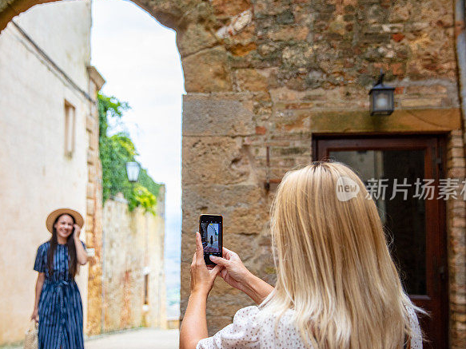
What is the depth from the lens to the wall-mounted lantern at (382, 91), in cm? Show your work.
Edge pixels: (381, 71), (381, 114)
Real span across the line of sight ≈ 28.2 cm
Span in the image = 114 - 71 = 43 px
Focal length ≈ 490 px
Depth = focal length * real span / span in the image = 490 * 28.2 / 43 = 321.3 cm
